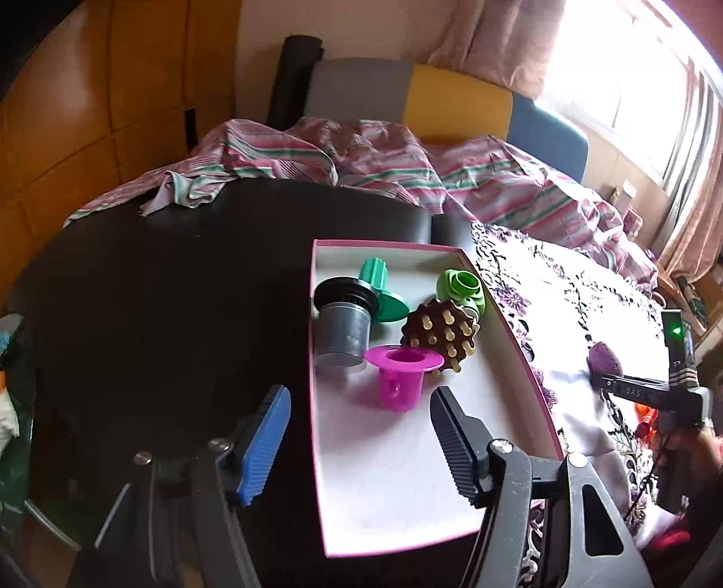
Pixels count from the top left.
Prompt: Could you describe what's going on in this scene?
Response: A shallow tray holding several small, colourful objects sits on a dark surface, with gripper fingers reaching in from the bottom of the view. Behind it are rumpled fabric and a multicoloured padded panel, with a bright window at the upper right. At the right edge, a hand holds another black gripper device.

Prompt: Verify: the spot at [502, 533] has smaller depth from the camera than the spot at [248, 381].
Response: yep

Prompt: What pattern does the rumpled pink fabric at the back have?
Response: Stripes, including green and white ones

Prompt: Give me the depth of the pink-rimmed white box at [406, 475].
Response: 7 inches

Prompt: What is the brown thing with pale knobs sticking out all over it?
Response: It is a dark brown, roundish object covered in pale, blunt knobs, a bit like a spiky ball.

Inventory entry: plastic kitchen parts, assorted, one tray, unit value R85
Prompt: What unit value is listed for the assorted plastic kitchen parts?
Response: R85

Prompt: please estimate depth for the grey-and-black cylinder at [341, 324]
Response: 8 inches

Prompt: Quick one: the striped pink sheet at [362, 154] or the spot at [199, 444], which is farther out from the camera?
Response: the striped pink sheet at [362, 154]

